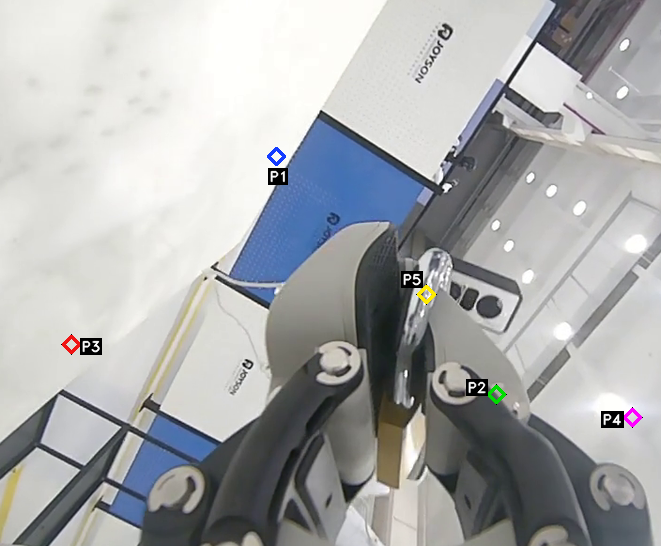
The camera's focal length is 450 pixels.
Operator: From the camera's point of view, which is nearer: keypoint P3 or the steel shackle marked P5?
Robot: The steel shackle marked P5.
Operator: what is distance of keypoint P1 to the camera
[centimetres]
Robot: About 55.4 centimetres.
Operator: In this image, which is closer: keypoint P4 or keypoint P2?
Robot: Keypoint P2.
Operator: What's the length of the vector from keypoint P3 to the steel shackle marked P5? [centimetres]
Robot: About 32.6 centimetres.
